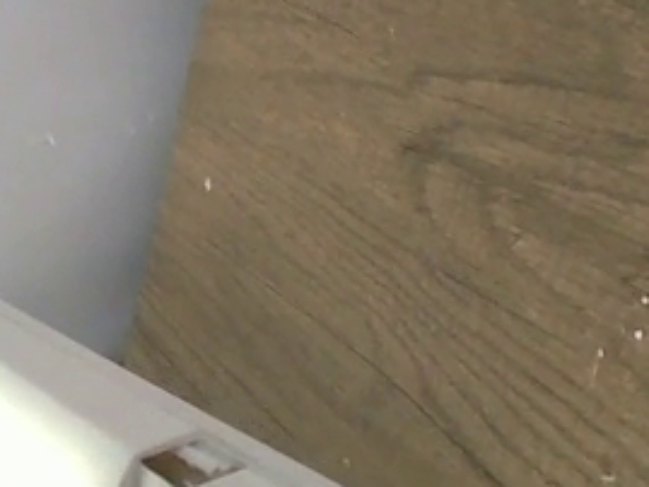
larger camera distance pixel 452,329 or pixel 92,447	pixel 452,329
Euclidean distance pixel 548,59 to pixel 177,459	11.1in
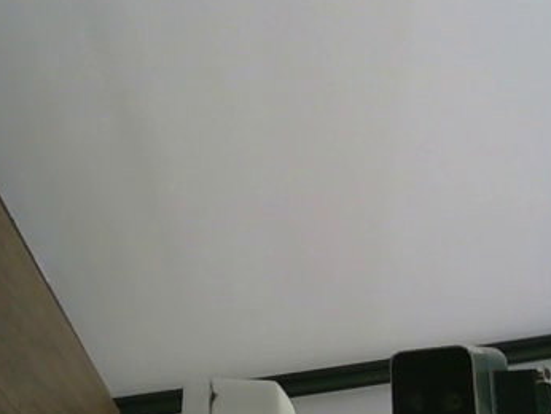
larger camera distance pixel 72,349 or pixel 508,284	pixel 508,284
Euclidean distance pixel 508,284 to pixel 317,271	11.2in
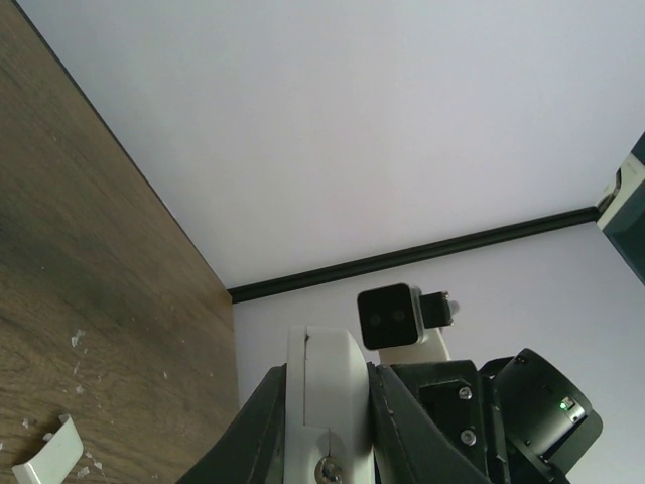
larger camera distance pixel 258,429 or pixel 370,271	pixel 370,271
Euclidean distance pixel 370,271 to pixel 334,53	22.3in
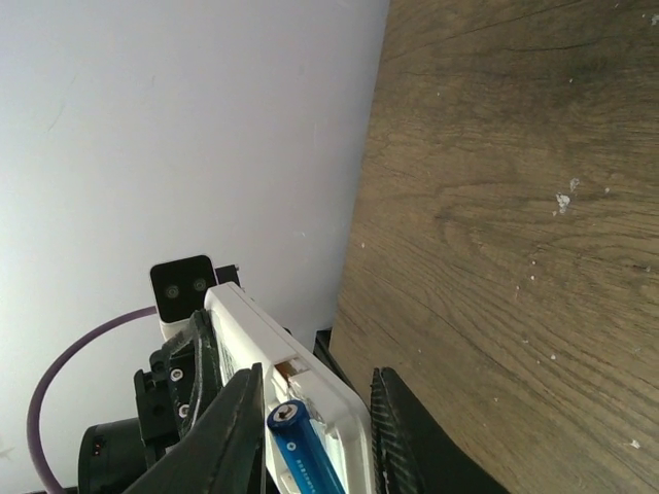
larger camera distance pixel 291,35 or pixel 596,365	pixel 291,35
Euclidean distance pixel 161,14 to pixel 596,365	23.6in
